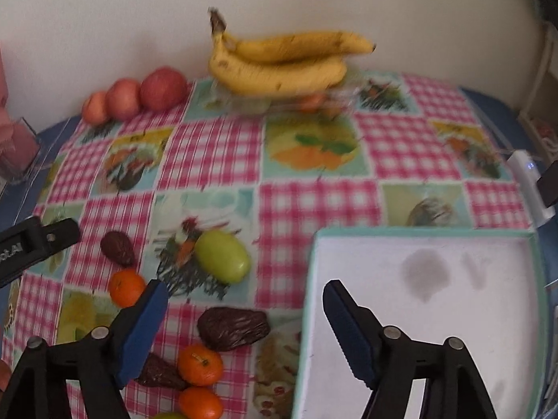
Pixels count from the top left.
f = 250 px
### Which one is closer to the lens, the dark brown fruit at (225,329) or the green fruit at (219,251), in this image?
The dark brown fruit

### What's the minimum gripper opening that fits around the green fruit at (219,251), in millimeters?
48 millimeters

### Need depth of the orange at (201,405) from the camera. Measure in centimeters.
13.8 centimeters

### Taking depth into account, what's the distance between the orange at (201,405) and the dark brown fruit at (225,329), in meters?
0.063 meters

